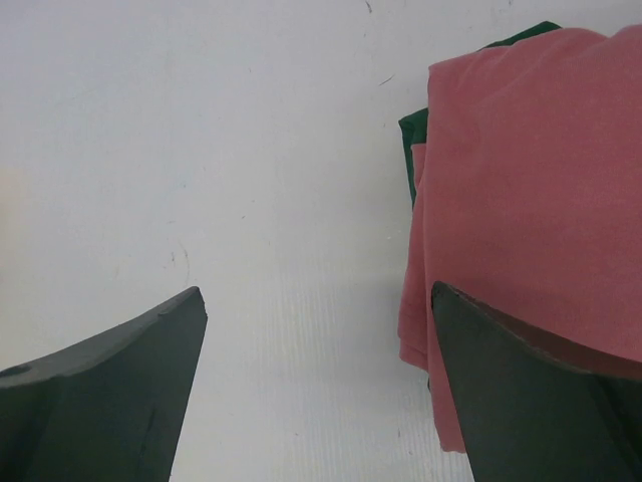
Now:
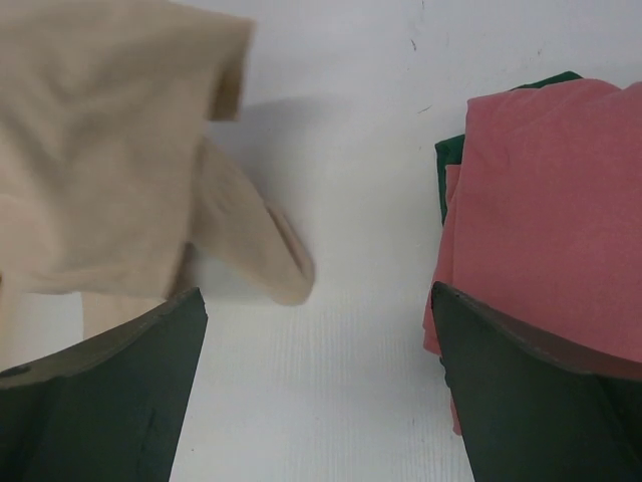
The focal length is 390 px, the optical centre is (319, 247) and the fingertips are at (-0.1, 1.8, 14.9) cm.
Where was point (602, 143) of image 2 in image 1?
[588, 106]
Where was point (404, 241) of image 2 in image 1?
[373, 232]
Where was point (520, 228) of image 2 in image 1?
[497, 214]
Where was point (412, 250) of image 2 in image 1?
[382, 241]
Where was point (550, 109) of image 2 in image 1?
[524, 70]
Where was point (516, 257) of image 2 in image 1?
[495, 249]
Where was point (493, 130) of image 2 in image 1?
[459, 100]
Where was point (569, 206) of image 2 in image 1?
[553, 185]
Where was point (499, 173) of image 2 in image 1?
[469, 151]
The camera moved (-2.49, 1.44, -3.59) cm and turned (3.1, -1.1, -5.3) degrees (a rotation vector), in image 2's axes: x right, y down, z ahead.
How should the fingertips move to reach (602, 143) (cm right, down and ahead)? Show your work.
Match in image 1: (588, 106)
Lens distortion: small
Corrected for the turn = (588, 106) rotated by (-3.1, 1.1, 5.3) degrees = (606, 153)
Shift in y = 153 - 143 = 10 px
Pixels from centre = 153 - 247 = -94 px
Depth = (focal length · move down - pixels from centre · move ahead) / shift = (390 · 1.44 - (-94) · (-3.59)) / 10 = (561.6 - 337.46) / 10 = 224.14 / 10 = 22.4 cm
Right of the camera ≈ 16.6 cm
Down from the camera ≈ -6.2 cm
Offset = (right, down, depth) - fingertips = (16.6, -6.2, 22.4) - (-0.1, 1.8, 14.9) = (16.7, -8.0, 7.5) cm
Between the fingers? no
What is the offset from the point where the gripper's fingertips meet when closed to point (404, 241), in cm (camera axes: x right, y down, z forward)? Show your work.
Match in image 1: (373, 232)
Lens distortion: small
Corrected for the turn = (373, 232) rotated by (-3.1, 1.1, 5.3) degrees = (381, 258)
Shift in x = 381 - 404 = -23 px
Pixels from centre = 381 - 319 = 62 px
Depth = (focal length · move right - pixels from centre · move ahead) / shift = (390 · (-2.49) - 62 · (-3.59)) / (-23) = (-971.1 - (-222.58)) / (-23) = -748.52 / (-23) = 32.5 cm
Right of the camera = (x - centre x) · depth / focal length = (404 - 319) · 32.5 / 390 = 7.1 cm
Down from the camera = (y - centre y) · depth / focal length = (241 - 247) · 32.5 / 390 = -0.5 cm
Offset = (right, down, depth) - fingertips = (7.1, -0.5, 32.5) - (-0.1, 1.8, 14.9) = (7.2, -2.3, 17.6) cm
Between the fingers? no
